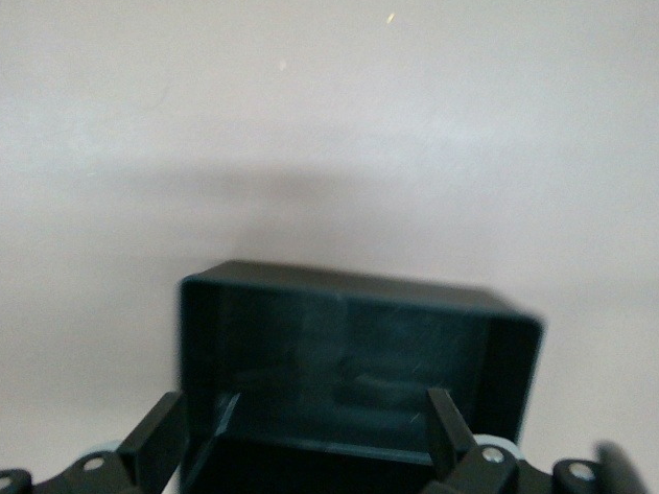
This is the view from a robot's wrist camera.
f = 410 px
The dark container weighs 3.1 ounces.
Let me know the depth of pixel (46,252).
46.5 cm

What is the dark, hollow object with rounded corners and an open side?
An open box or bin

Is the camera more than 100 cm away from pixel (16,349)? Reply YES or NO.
NO

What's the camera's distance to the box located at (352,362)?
46.4 cm

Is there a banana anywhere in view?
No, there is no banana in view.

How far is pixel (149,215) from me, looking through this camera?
44.8 cm

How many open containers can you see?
Just one

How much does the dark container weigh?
The dark container weighs 3.1 ounces.

